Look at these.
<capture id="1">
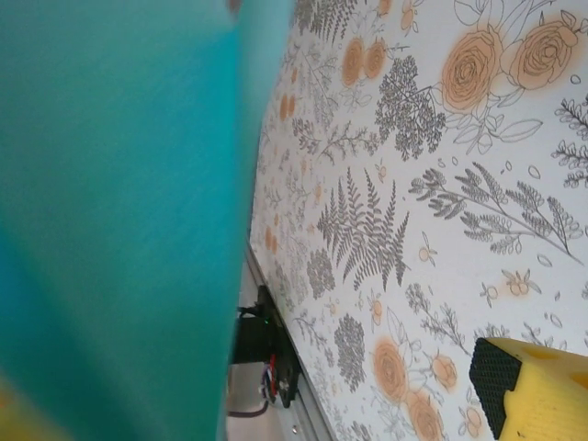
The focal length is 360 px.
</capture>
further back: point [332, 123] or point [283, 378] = point [283, 378]
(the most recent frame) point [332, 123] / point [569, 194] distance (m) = 0.242
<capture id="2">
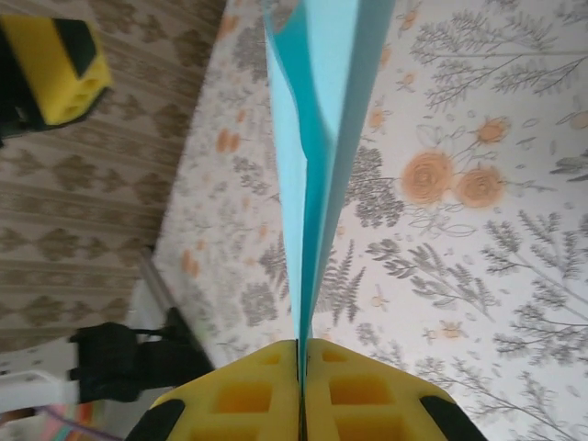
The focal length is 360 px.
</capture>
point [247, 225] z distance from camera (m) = 0.456
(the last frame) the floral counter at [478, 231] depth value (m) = 0.235
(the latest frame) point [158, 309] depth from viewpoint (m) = 0.648
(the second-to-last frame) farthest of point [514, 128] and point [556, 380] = point [514, 128]
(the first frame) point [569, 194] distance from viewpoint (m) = 0.136
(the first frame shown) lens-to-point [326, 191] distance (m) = 0.362
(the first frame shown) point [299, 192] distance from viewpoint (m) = 0.442
